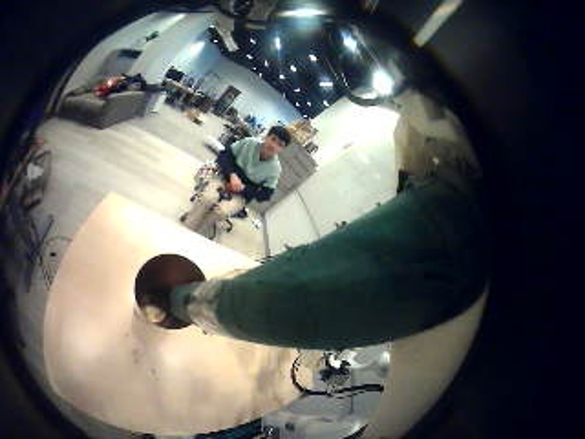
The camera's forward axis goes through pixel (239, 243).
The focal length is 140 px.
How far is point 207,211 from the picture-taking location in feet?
3.630

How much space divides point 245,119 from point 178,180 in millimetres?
4471

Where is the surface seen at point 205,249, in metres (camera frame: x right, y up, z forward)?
(-0.150, -0.026, 0.562)

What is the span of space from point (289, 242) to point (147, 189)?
6.262 ft

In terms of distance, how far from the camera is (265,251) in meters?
2.148

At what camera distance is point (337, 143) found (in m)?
1.697

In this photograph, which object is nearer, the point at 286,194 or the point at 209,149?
the point at 286,194

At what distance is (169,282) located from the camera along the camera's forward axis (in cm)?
20.6

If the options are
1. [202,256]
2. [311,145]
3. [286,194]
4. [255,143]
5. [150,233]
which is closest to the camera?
[150,233]

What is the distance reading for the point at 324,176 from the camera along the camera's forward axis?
5.669 ft

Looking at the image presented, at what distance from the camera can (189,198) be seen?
1654 mm

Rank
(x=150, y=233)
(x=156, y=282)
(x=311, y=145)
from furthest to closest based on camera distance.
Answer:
(x=311, y=145) > (x=150, y=233) > (x=156, y=282)

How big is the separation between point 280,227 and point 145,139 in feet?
8.548

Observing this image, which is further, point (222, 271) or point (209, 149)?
point (209, 149)

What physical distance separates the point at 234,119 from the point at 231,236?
530.2cm

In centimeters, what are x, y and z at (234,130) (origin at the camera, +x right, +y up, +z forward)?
(-17.8, 302.1, 299.9)

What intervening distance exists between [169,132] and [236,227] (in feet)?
7.887

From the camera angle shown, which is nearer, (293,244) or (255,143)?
(255,143)

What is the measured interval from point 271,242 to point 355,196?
1.337m

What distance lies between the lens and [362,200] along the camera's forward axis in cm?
114.1

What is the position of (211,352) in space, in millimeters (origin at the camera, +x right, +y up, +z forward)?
(-99, -354, 365)

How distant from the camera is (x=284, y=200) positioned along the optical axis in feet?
7.570

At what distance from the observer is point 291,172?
2.003 meters
